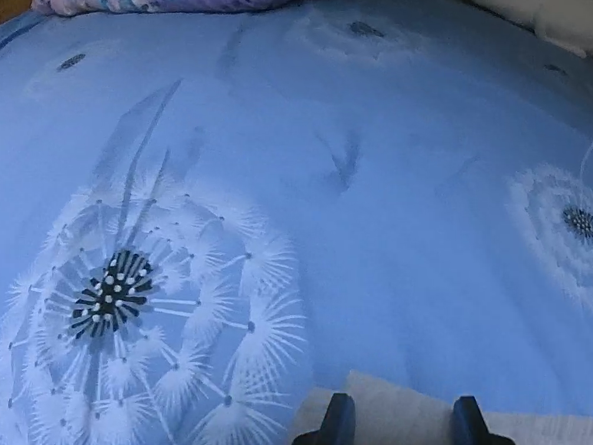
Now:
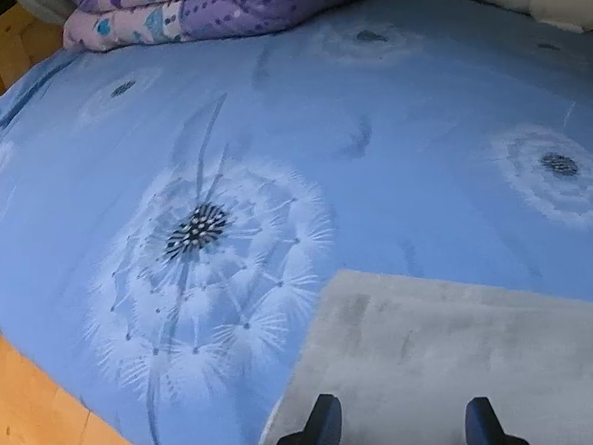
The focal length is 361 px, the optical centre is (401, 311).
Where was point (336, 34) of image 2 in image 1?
[325, 22]
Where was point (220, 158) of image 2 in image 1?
[155, 173]
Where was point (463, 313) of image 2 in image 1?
out of view
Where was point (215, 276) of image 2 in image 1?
[135, 382]
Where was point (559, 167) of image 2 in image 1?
[580, 225]
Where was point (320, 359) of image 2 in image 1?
out of view
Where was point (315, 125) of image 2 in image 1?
[287, 137]
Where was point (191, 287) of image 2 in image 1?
[103, 398]
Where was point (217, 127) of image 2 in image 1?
[159, 127]
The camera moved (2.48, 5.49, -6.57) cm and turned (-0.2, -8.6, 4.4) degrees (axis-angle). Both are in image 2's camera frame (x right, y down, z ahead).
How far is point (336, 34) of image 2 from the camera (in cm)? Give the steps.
Match in image 1: (325, 22)
Lens distortion: too large to triangulate
Depth ≈ 39.2 cm
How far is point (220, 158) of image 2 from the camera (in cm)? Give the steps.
Match in image 1: (155, 173)
Lens distortion: too large to triangulate
Depth ≈ 25.1 cm
